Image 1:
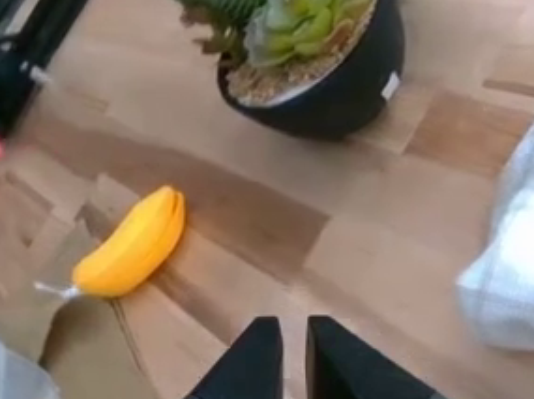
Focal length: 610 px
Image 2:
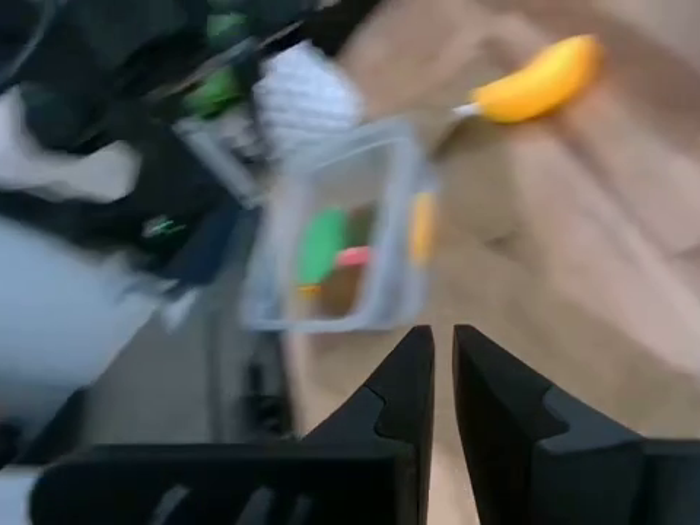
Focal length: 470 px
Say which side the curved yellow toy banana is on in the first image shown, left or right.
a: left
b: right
a
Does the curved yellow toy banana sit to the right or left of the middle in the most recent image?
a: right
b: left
a
